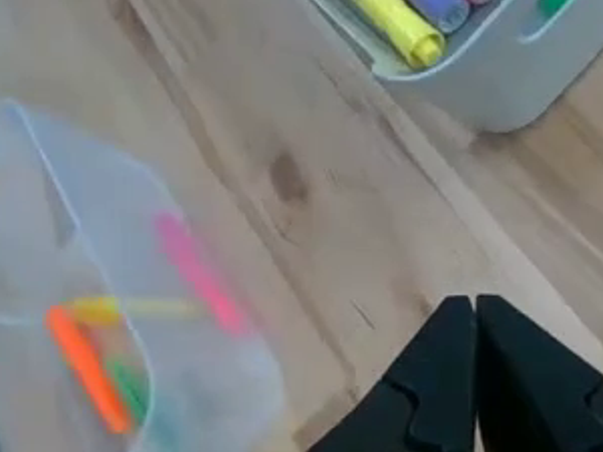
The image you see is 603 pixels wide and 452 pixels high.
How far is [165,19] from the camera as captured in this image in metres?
0.415

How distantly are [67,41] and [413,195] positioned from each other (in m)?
0.303

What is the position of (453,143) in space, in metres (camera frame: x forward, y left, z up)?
(0.276, -0.066, 0.036)

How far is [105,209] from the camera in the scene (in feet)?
1.022

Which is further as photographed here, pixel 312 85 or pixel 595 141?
pixel 312 85

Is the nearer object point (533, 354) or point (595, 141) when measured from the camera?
point (533, 354)

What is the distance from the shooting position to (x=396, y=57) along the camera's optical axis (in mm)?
286

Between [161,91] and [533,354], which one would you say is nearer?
[533,354]

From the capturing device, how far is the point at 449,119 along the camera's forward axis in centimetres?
27.9

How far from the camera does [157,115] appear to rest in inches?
15.74

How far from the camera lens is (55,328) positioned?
0.396m

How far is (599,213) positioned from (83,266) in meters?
0.297

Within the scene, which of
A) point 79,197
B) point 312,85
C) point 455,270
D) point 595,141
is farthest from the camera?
point 312,85

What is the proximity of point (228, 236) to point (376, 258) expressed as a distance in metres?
0.091

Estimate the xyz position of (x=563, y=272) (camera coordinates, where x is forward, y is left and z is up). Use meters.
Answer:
(0.235, -0.100, -0.018)

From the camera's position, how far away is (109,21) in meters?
0.450

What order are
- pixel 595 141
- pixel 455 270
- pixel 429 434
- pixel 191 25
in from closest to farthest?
pixel 429 434, pixel 595 141, pixel 455 270, pixel 191 25

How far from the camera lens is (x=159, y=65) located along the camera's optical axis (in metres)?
0.408

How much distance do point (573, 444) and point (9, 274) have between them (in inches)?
17.61

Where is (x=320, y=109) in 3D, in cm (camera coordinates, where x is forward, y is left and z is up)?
(32.6, -1.1, 5.8)

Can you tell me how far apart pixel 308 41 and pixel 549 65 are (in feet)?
0.488

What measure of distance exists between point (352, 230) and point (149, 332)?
9.8cm

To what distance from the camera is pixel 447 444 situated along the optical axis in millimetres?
59
